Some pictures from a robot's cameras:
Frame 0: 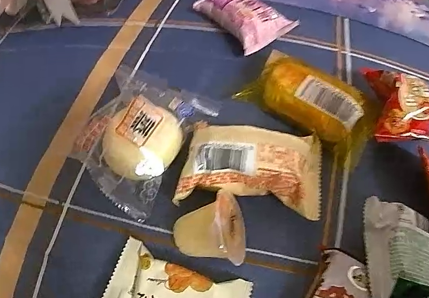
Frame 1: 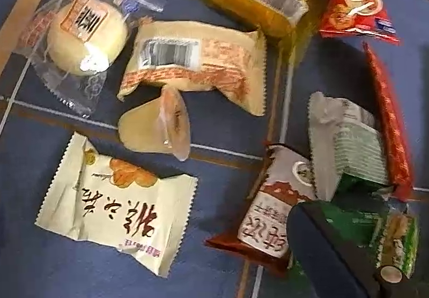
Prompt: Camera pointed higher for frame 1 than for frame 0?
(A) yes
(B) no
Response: (B)

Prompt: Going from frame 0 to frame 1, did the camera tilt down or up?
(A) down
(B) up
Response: (A)

